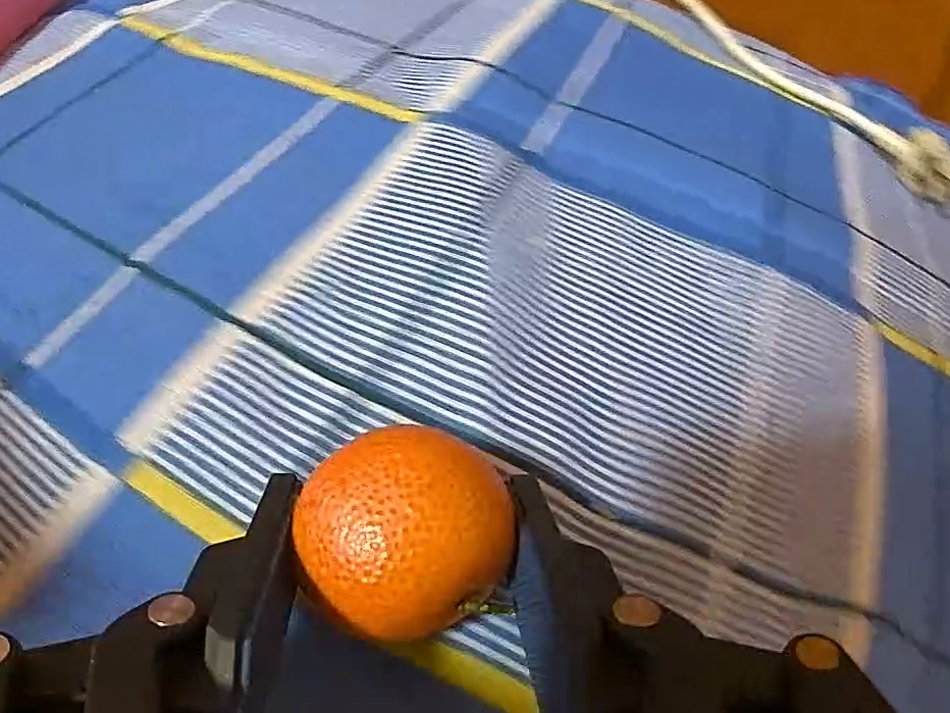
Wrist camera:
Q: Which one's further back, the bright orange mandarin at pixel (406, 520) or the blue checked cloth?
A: The blue checked cloth
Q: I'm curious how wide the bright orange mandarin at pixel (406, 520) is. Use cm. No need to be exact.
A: About 4 centimetres
